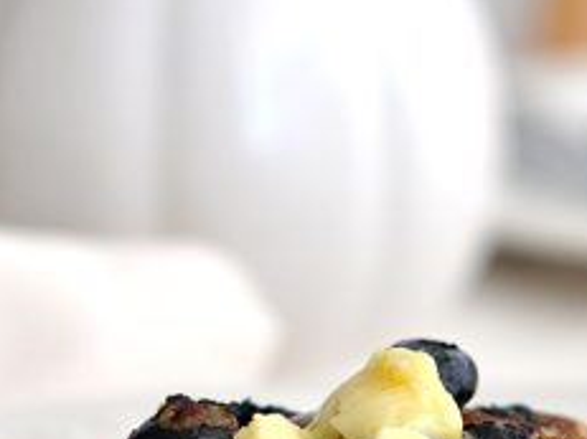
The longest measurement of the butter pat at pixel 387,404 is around 1.8 cm.
